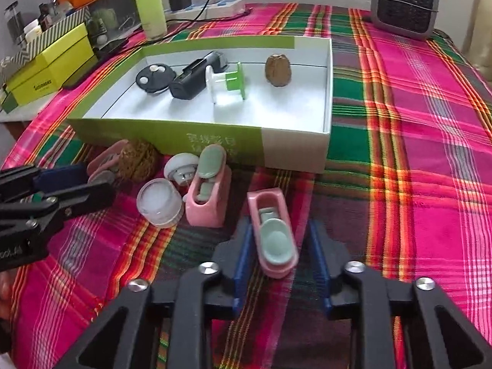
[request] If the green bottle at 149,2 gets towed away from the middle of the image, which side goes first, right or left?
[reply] Left
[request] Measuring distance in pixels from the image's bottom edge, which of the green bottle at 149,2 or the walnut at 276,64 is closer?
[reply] The walnut
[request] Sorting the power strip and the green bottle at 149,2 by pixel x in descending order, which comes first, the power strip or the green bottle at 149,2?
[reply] The power strip
